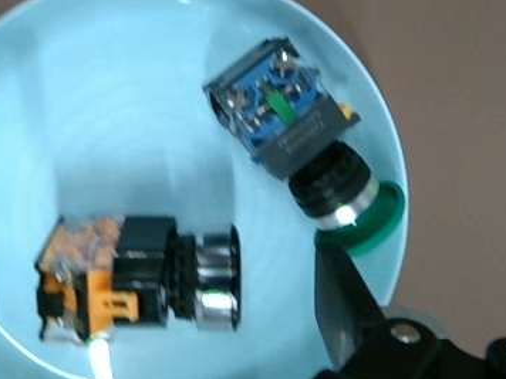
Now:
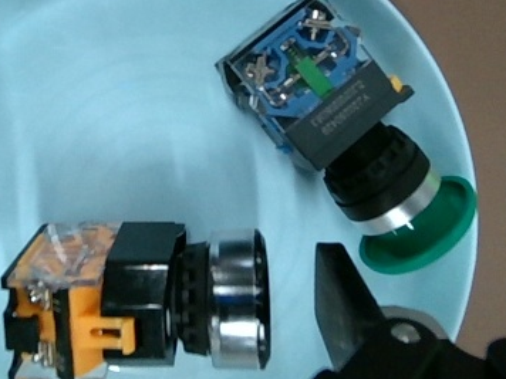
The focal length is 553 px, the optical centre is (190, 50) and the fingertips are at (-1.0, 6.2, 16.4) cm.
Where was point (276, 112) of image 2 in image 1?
[251, 136]
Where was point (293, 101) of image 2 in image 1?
[264, 126]
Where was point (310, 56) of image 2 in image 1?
[279, 90]
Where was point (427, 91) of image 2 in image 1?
[372, 114]
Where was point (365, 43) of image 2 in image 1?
[323, 80]
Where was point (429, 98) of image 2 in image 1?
[374, 120]
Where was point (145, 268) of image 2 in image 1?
[146, 255]
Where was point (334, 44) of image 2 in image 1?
[299, 81]
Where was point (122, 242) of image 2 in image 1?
[127, 233]
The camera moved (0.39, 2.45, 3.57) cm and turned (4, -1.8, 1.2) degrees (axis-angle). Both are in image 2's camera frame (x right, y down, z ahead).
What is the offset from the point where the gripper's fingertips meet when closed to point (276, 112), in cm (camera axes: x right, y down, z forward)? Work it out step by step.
Match in image 1: (251, 136)
Lens distortion: small
With the camera's turn undone = (251, 136) rotated by (-4, 1.8, -1.2) degrees = (272, 175)
Disparity in y = 175 - 112 = 63 px
Pixels from centre = 175 - 50 = 125 px
Depth = (focal length * move down - pixels from centre * move ahead) / disparity = (553 * 2.45 - 125 * 3.57) / 63 = (1354.85 - 446.25) / 63 = 908.6 / 63 = 14.4 cm
Right of the camera = (x - centre x) * depth / focal length = (276 - 190) * 14.4 / 553 = 2.2 cm
Down from the camera = (y - centre y) * depth / focal length = (112 - 50) * 14.4 / 553 = 1.6 cm
From the fingertips = (right, down, depth) - fingertips = (2.2, 1.6, 14.4) - (-1.0, 6.2, 16.4) = (3.2, -4.6, -2.0) cm
Would the fingertips close on that exact spot? no
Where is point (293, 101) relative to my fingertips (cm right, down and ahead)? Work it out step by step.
Match in image 1: (264, 126)
Lens distortion: small
With the camera's turn undone = (264, 126) rotated by (-4, 1.8, -1.2) degrees = (285, 164)
Disparity in y = 164 - 101 = 63 px
Pixels from centre = 164 - 50 = 114 px
Depth = (focal length * move down - pixels from centre * move ahead) / disparity = (553 * 2.45 - 114 * 3.57) / 63 = (1354.85 - 406.98) / 63 = 947.87 / 63 = 15.0 cm
Right of the camera = (x - centre x) * depth / focal length = (293 - 190) * 15.0 / 553 = 2.8 cm
Down from the camera = (y - centre y) * depth / focal length = (101 - 50) * 15.0 / 553 = 1.4 cm
From the fingertips = (right, down, depth) - fingertips = (2.8, 1.4, 15.0) - (-1.0, 6.2, 16.4) = (3.8, -4.8, -1.4) cm
Would the fingertips close on that exact spot? no
